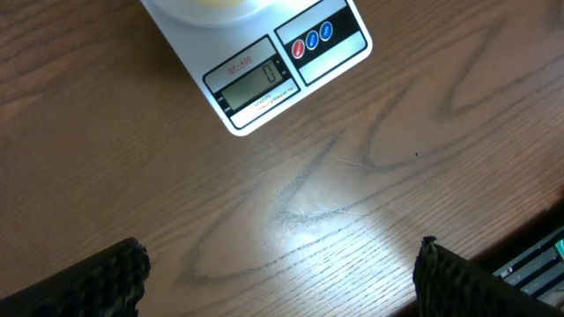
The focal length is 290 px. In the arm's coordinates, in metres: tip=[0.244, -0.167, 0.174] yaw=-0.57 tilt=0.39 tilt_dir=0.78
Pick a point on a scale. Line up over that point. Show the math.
Scale: at (263, 49)
Going straight down, the gripper lands at: (266, 179)
Error right in the picture ≈ -0.004 m
Error up in the picture ≈ 0.114 m
Picture right, in the arm's axes = (cos(yaw), sin(yaw)) = (cos(-0.57), sin(-0.57)) = (0.842, -0.540)
Picture up, in the arm's axes = (-sin(yaw), cos(yaw)) = (0.540, 0.842)
Move = error right × picture right + error up × picture up = -0.004 × (0.842, -0.540) + 0.114 × (0.540, 0.842) = (0.058, 0.098) m
Target = tip + move = (0.244, -0.167) + (0.058, 0.098) = (0.302, -0.069) m
Distance to move = √(0.058² + 0.098²) = 0.114 m
Lined up before the move (within 0.02 m)? 0.114 ≥ 0.02, so no
